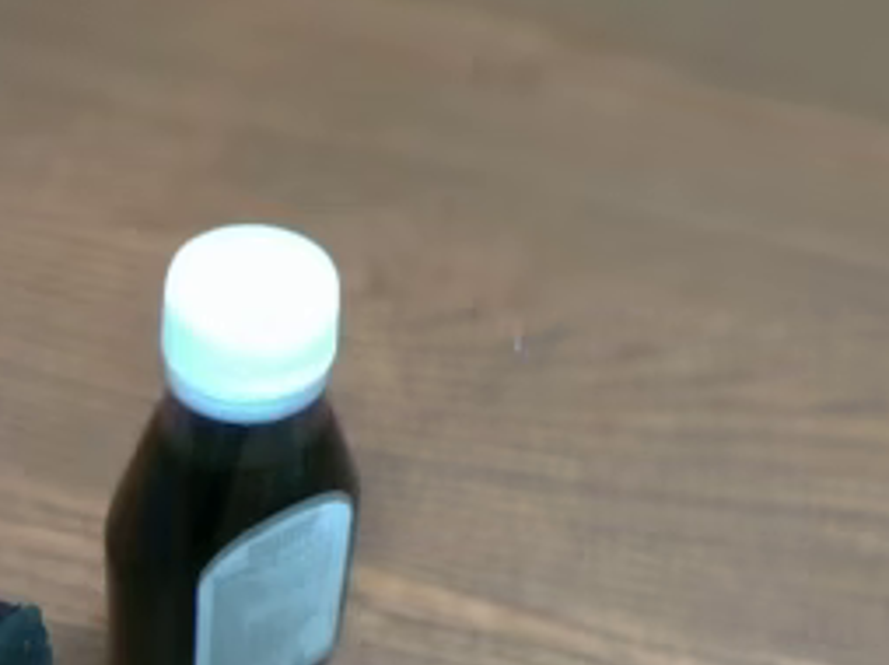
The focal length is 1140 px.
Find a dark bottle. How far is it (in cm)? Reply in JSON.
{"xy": [239, 491], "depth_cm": 20.2}
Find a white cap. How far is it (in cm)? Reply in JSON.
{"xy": [253, 288], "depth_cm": 19.5}
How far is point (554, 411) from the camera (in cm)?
35.4
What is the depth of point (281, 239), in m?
0.206
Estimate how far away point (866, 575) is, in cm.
32.5
